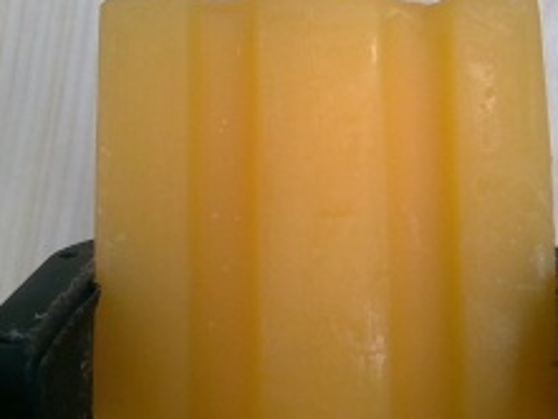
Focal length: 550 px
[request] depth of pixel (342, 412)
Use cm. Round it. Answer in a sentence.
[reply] The z-distance from the camera to pixel (342, 412) is 8 cm.
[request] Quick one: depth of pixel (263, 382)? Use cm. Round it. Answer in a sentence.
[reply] The range from the camera to pixel (263, 382) is 8 cm.
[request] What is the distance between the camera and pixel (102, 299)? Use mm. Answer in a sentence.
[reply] Looking through the camera, pixel (102, 299) is about 79 mm away.
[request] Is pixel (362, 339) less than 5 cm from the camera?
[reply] nope
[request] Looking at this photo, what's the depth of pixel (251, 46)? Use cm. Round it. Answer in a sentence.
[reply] Pixel (251, 46) appears at a camera distance of 8 cm.
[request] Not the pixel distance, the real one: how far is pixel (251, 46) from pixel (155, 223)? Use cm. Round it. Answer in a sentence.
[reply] The actual distance between pixel (251, 46) and pixel (155, 223) is close to 3 cm.
